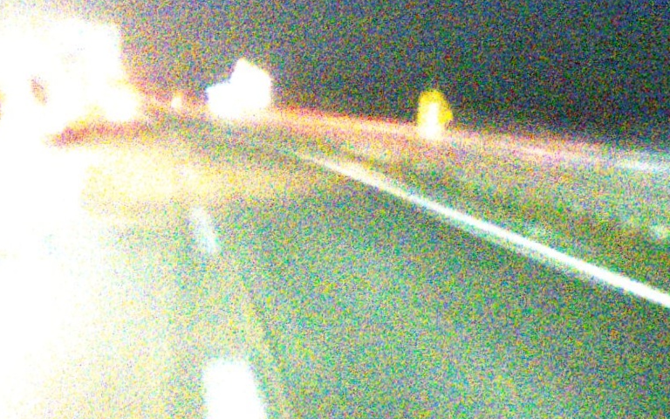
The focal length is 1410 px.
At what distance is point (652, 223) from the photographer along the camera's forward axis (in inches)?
630

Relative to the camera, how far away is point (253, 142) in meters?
77.7

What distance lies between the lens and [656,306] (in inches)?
485

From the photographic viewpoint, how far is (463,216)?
20.3 m

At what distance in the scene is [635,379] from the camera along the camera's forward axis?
840 cm

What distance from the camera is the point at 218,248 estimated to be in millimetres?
14781

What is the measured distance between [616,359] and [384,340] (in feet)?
4.74

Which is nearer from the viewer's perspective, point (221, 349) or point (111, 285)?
point (221, 349)

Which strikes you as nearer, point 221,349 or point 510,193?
point 221,349

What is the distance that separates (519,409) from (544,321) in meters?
2.68

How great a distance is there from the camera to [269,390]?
297 inches

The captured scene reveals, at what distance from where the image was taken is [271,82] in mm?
77600

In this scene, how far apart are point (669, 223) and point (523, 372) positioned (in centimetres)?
701

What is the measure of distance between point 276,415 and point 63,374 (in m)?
1.54

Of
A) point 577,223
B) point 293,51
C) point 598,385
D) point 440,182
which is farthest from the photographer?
point 293,51

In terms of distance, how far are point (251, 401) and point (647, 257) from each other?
7789 mm

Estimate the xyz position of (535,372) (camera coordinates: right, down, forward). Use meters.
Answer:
(1.14, 0.89, 8.35)

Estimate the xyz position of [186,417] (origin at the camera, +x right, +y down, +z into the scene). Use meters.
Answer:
(-0.73, 0.97, 6.93)

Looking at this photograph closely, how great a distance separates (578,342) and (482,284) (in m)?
2.83

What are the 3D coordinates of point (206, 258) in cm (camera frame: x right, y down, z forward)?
(-128, 46, 1395)

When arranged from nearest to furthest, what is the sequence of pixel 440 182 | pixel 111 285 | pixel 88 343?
1. pixel 88 343
2. pixel 111 285
3. pixel 440 182

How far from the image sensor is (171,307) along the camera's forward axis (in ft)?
34.9

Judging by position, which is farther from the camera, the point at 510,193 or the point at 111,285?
the point at 510,193
